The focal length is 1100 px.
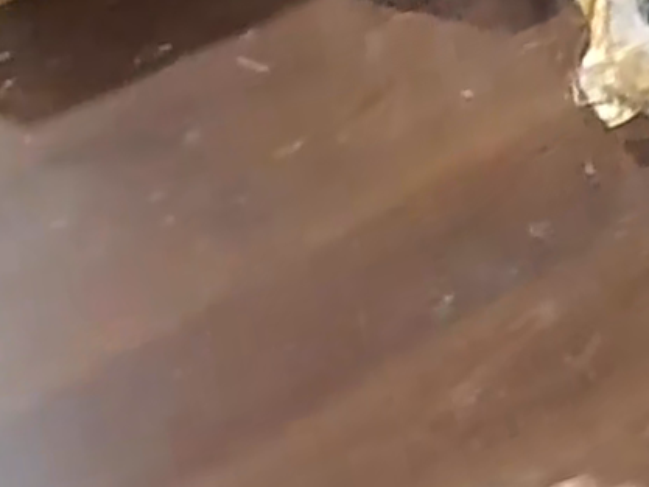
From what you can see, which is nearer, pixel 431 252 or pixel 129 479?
pixel 129 479

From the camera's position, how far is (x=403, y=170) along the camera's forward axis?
1.932ft

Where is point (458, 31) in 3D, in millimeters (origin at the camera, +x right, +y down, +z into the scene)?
(79, -125, 640)

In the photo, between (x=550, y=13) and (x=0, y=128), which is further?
(x=550, y=13)

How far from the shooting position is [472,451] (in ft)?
1.654

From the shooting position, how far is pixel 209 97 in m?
0.619

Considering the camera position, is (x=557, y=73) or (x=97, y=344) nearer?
(x=97, y=344)

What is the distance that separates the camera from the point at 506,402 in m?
0.520

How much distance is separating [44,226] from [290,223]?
0.125 m

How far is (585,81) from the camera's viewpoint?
58.0 centimetres

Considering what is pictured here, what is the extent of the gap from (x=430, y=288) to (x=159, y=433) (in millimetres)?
148

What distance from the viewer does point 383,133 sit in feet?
1.971

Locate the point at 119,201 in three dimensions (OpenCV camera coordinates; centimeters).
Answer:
(-10.7, -2.2, 58.1)

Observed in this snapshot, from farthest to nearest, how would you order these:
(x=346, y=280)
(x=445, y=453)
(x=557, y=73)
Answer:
(x=557, y=73) > (x=346, y=280) > (x=445, y=453)

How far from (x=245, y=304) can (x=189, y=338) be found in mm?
32

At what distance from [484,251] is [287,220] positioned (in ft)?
0.341

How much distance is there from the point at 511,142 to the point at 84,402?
0.262 meters

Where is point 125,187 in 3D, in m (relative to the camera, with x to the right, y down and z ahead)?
(-0.105, -0.030, 0.586)

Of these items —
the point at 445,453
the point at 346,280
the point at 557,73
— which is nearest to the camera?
the point at 445,453

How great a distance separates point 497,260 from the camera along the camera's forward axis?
56.0 cm

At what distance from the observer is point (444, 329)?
1.767ft

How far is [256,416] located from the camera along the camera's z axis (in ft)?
1.719

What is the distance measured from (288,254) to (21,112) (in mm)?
172
